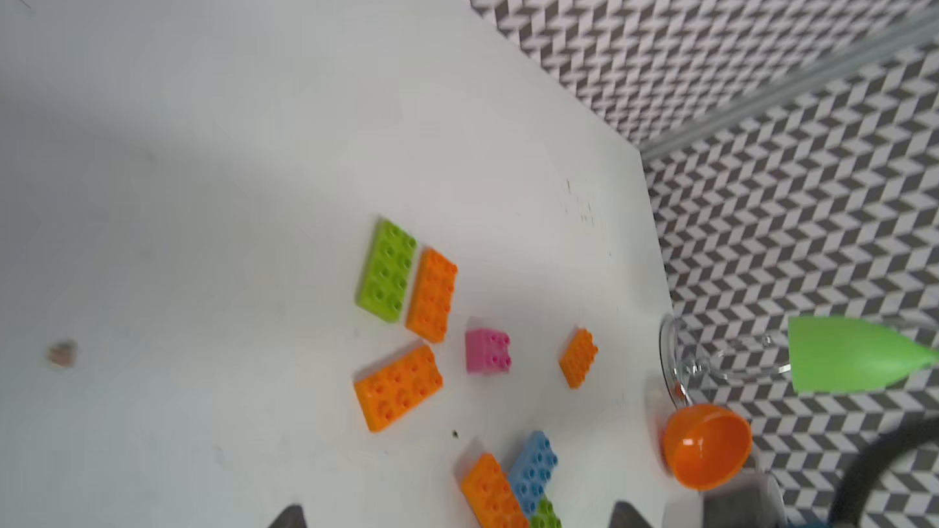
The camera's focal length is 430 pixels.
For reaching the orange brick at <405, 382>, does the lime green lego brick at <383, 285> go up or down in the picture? down
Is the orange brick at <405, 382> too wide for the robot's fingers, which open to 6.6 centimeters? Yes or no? no
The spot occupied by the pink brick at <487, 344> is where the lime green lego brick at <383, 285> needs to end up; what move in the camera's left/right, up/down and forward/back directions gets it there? right: 8 centimeters, down: 5 centimeters and forward: 5 centimeters
